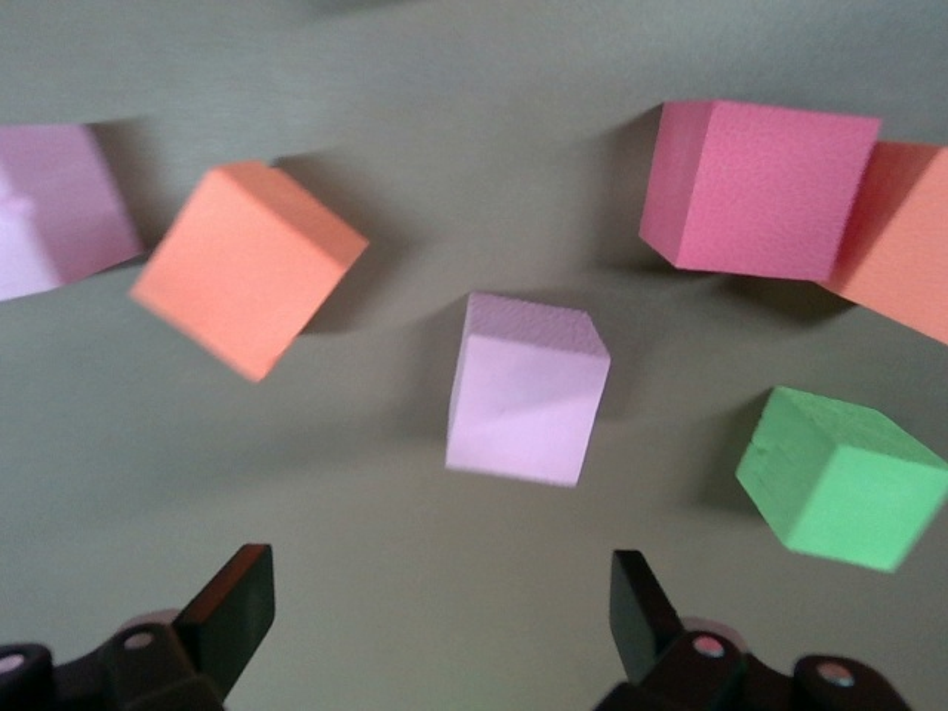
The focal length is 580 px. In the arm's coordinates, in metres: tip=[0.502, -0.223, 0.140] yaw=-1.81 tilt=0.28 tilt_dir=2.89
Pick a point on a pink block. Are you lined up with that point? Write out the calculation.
Pink block: at (525, 388)
Spot straight below the gripper: (454, 436)
Gap right in the picture ≈ 0.030 m
Gap up in the picture ≈ 0.022 m
Picture right, in the arm's axes = (cos(yaw), sin(yaw)) = (cos(-1.81), sin(-1.81)) = (-0.237, -0.972)
Picture up, in the arm's axes = (-sin(yaw), cos(yaw)) = (0.972, -0.237)
Move = gap right × picture right + gap up × picture up = 0.030 × (-0.237, -0.972) + 0.022 × (0.972, -0.237) = (0.014, -0.034) m
Target = tip + move = (0.502, -0.223) + (0.014, -0.034) = (0.516, -0.257) m
Distance to move = √(0.014² + (-0.034)²) = 0.037 m
Lined up (within 0.02 m)? 0.037 ≥ 0.02, so no
